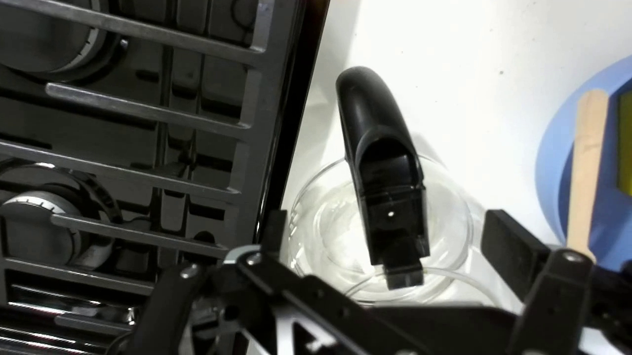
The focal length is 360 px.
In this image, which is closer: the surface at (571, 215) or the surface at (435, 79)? The surface at (571, 215) is closest.
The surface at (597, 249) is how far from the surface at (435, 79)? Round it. Around 20 cm, point to point.
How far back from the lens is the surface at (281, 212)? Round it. The camera is 15 cm from the surface at (281, 212).
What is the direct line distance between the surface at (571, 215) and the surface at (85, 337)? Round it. The distance is about 43 cm.
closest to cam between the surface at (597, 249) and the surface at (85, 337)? That would be the surface at (597, 249).
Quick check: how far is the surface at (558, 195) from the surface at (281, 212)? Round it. Approximately 19 cm.
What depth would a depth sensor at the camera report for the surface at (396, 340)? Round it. I'd estimate 7 cm.
